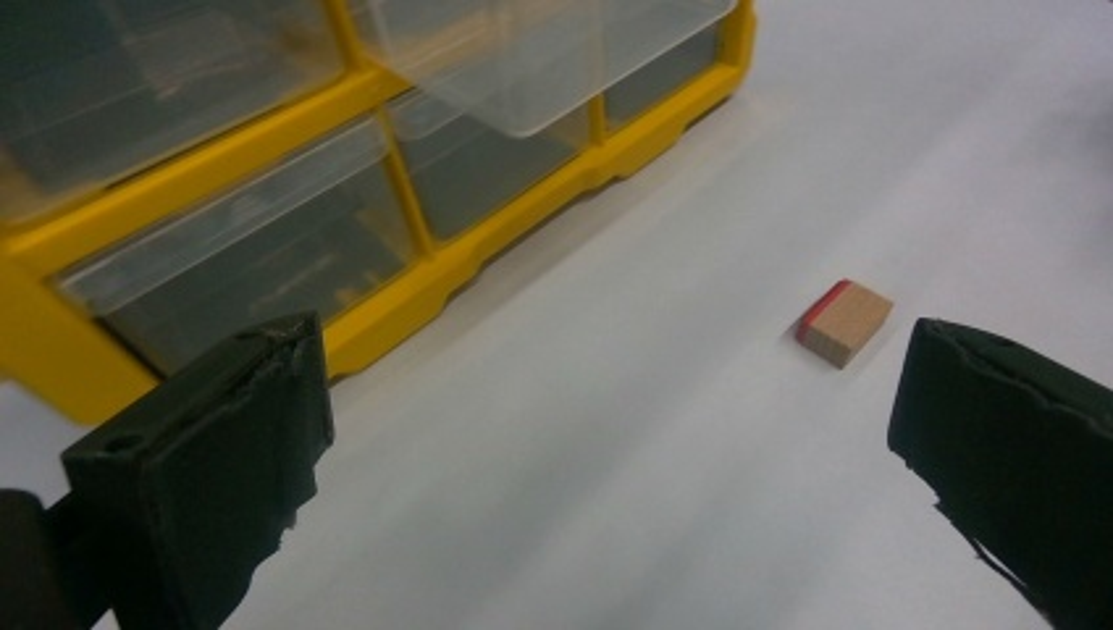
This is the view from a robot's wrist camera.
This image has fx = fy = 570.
the small wooden block at (843, 321) range from camera (inches): 9.6
the small wooden block at (843, 321) long side (inches): 1.5
